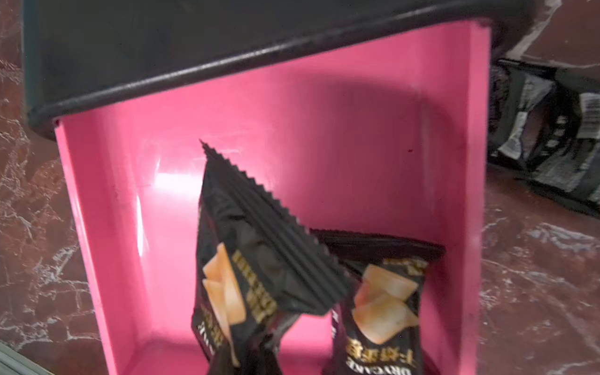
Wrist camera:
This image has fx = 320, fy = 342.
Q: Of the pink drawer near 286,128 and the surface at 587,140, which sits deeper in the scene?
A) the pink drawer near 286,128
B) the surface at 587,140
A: B
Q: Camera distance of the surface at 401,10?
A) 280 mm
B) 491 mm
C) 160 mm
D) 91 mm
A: D
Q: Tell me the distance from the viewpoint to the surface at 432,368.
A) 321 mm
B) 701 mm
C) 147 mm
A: C
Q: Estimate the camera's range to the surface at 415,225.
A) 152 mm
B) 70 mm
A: A
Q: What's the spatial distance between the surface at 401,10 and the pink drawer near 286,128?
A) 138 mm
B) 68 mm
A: B
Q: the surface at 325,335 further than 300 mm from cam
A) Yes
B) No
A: B
